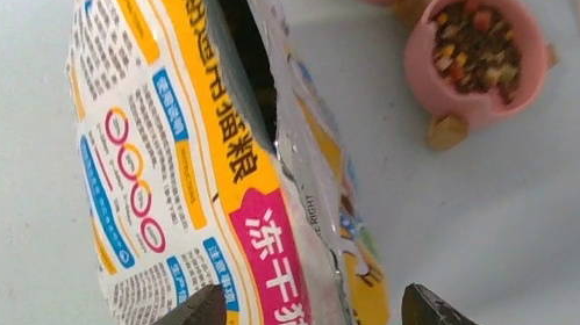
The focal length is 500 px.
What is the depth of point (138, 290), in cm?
25.4
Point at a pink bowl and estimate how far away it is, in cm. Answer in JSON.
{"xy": [480, 107], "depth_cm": 42.2}
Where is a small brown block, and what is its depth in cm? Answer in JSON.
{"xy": [446, 129], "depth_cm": 43.5}
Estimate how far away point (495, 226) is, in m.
0.48
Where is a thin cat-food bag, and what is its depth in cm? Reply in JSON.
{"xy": [197, 200], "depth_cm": 21.2}
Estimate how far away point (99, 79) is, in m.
0.24
